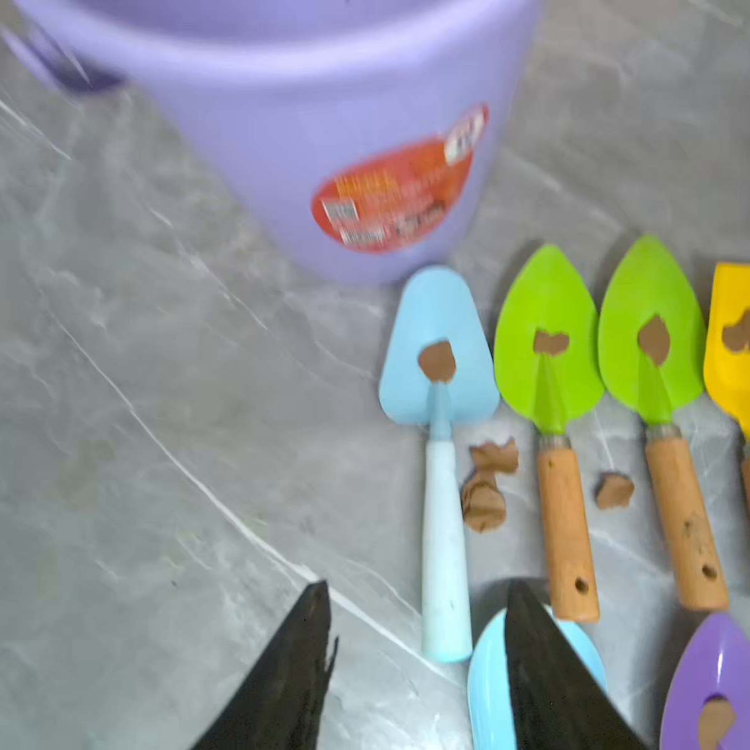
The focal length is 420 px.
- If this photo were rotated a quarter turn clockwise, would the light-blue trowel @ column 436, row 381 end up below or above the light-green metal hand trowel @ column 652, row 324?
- above
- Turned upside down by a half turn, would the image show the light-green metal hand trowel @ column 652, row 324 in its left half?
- yes
